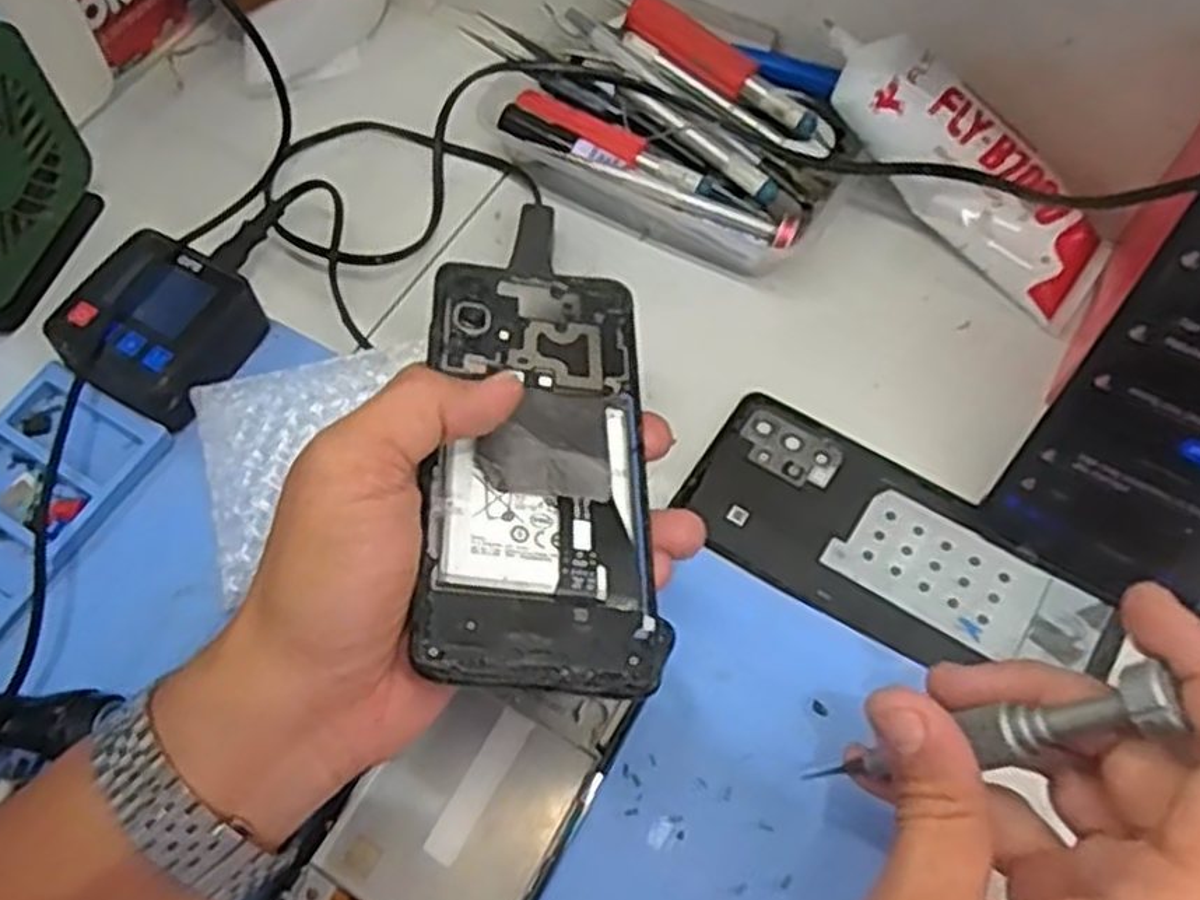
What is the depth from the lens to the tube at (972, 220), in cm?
42.0
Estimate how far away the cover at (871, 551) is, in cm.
38.1
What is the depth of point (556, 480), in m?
0.32
